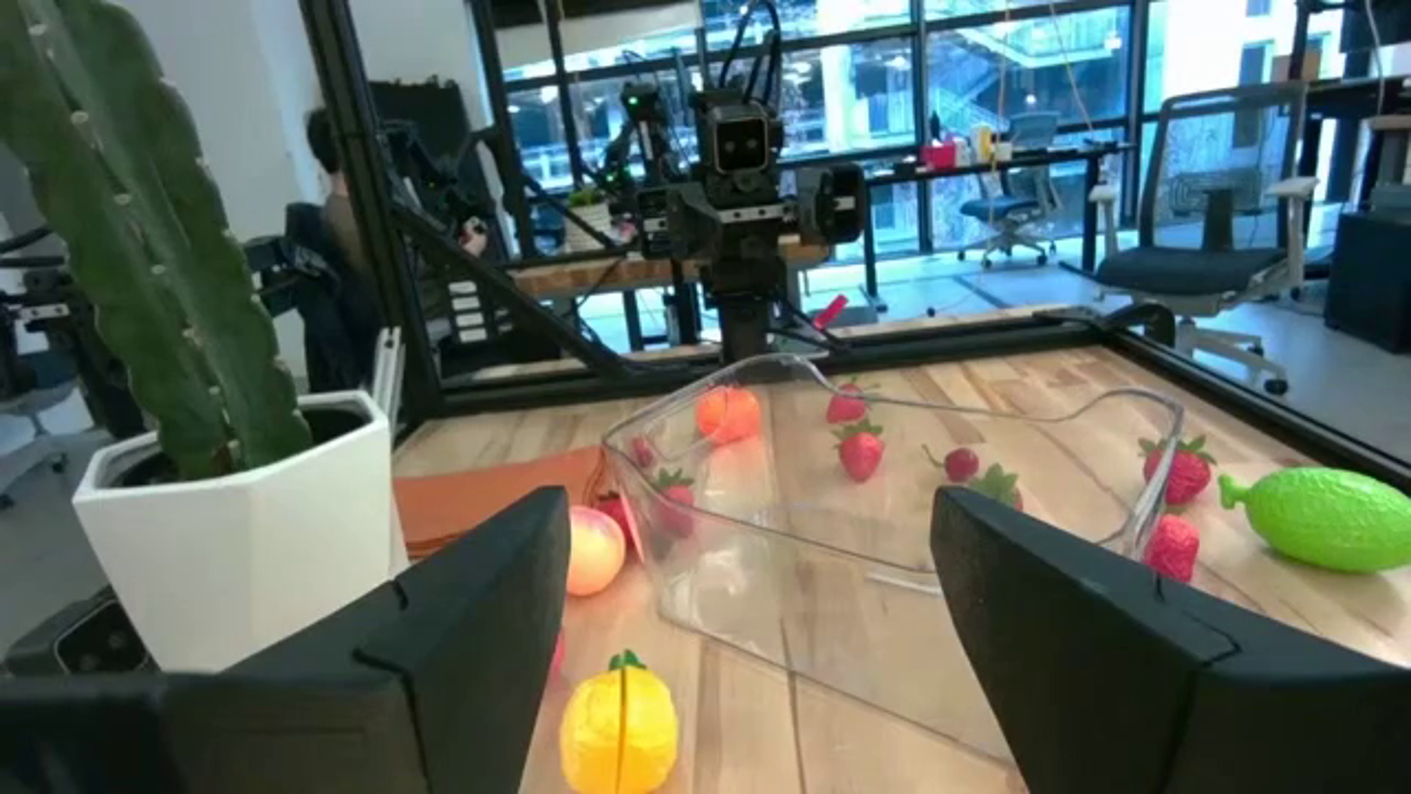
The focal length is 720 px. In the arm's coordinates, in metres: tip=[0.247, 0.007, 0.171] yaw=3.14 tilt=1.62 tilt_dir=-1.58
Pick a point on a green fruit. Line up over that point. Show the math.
Green fruit: at (1330, 517)
Where the gripper would land: below the image
Gap right in the image ≈ 0.288 m
Gap up in the image ≈ 0.223 m
Image right, in the arm's axes = (cos(yaw), sin(yaw)) = (cos(3.14), sin(3.14)) = (-1.000, 0.002)
Image up, in the arm's axes = (-sin(yaw), cos(yaw)) = (-0.002, -1.000)
Move = gap right × image right + gap up × image up = 0.288 × (-1.000, 0.002) + 0.223 × (-0.002, -1.000) = (-0.288, -0.222) m
New position = tip + move = (0.247, 0.007) + (-0.288, -0.222) = (-0.041, -0.215) m
Distance to move = √((-0.288)² + (-0.222)²) = 0.364 m
Lined up already (within 0.02 m)? 0.364 ≥ 0.02, so no
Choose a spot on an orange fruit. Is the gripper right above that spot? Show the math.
Orange fruit: at (728, 406)
Where the gripper would land: below the image
Gap right in the image ≈ -0.007 m
Gap up in the image ≈ 0.375 m
Image right, in the arm's axes = (cos(yaw), sin(yaw)) = (cos(3.14), sin(3.14)) = (-1.000, 0.002)
Image up, in the arm's axes = (-sin(yaw), cos(yaw)) = (-0.002, -1.000)
Move = gap right × image right + gap up × image up = -0.007 × (-1.000, 0.002) + 0.375 × (-0.002, -1.000) = (0.006, -0.375) m
New position = tip + move = (0.247, 0.007) + (0.006, -0.375) = (0.253, -0.368) m
Distance to move = √(0.006² + (-0.375)²) = 0.375 m
Lined up (within 0.02 m)? 0.375 ≥ 0.02, so no
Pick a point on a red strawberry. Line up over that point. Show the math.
Red strawberry: at (860, 451)
Where the gripper would land: below the image
Gap right in the image ≈ 0.076 m
Gap up in the image ≈ 0.340 m
Image right, in the arm's axes = (cos(yaw), sin(yaw)) = (cos(3.14), sin(3.14)) = (-1.000, 0.002)
Image up, in the arm's axes = (-sin(yaw), cos(yaw)) = (-0.002, -1.000)
Move = gap right × image right + gap up × image up = 0.076 × (-1.000, 0.002) + 0.340 × (-0.002, -1.000) = (-0.077, -0.340) m
New position = tip + move = (0.247, 0.007) + (-0.077, -0.340) = (0.170, -0.333) m
Distance to move = √((-0.077)² + (-0.340)²) = 0.349 m
Lined up already (within 0.02 m)? 0.349 ≥ 0.02, so no
